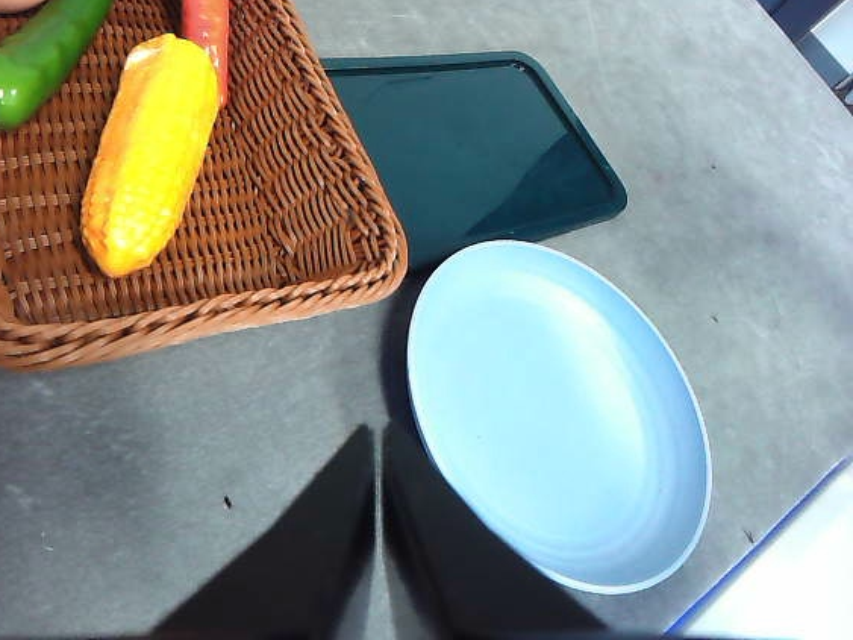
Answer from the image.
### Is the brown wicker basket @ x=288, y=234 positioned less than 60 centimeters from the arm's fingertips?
yes

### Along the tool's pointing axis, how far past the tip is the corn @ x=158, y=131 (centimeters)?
20.6 centimeters along the approach axis.

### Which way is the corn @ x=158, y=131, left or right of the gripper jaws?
For the corn @ x=158, y=131, it's left.

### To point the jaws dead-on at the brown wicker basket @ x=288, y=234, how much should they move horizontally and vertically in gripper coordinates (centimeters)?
The gripper should go 4.9 centimeters to the left and 3.5 centimeters down.

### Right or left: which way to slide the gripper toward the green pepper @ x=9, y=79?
Left, as far as I can tell.

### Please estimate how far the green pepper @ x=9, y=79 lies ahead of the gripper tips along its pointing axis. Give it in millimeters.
Roughly 211 millimeters ahead of the tips.

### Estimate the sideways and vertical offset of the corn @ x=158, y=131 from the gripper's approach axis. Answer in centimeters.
The sideways and vertical offset from the gripper's axis to the corn @ x=158, y=131 is 10.0 centimeters to the left and 2.4 centimeters up.

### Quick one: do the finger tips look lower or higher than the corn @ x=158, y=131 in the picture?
In the picture, the finger tips appear lower than the corn @ x=158, y=131.

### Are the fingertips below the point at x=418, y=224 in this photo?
Yes.

